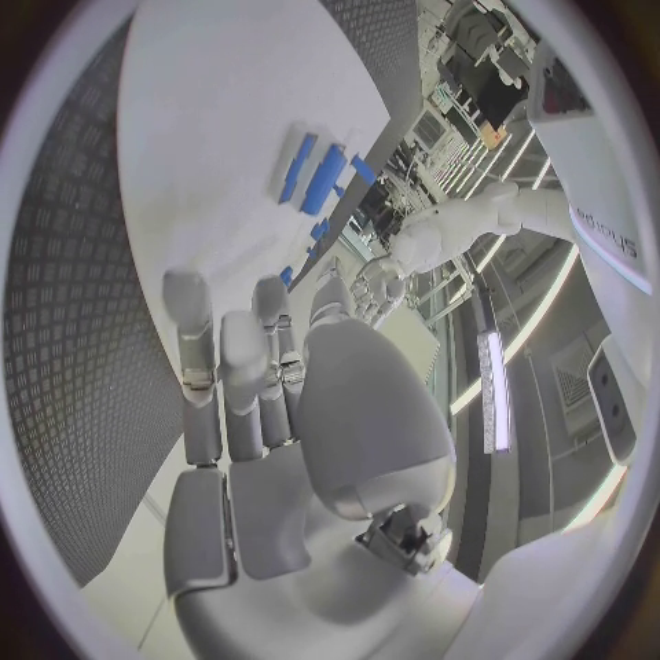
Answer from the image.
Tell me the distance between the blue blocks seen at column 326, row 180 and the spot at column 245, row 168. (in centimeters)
~8.0 centimeters
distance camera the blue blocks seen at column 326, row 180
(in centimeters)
~15.0 centimeters
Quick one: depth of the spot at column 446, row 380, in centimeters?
~209.9 centimeters
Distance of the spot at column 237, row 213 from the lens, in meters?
~0.120 meters
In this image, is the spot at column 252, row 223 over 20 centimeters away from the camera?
Nope
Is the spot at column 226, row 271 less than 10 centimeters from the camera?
Nope
